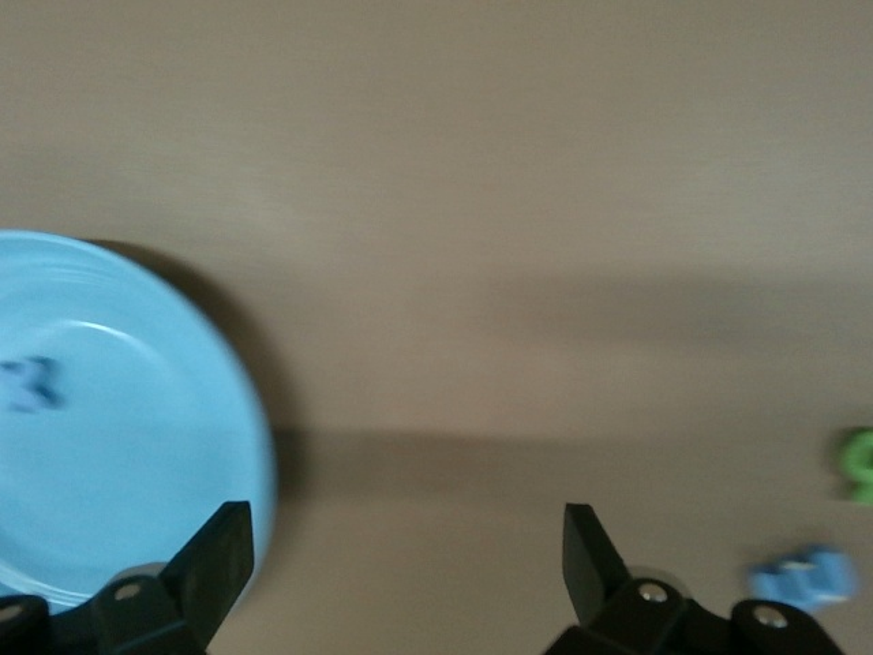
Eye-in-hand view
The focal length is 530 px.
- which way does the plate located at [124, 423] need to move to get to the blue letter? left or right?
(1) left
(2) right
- 2
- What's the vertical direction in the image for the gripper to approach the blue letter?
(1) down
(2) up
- 1
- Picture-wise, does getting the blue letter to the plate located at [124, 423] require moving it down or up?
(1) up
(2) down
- 1
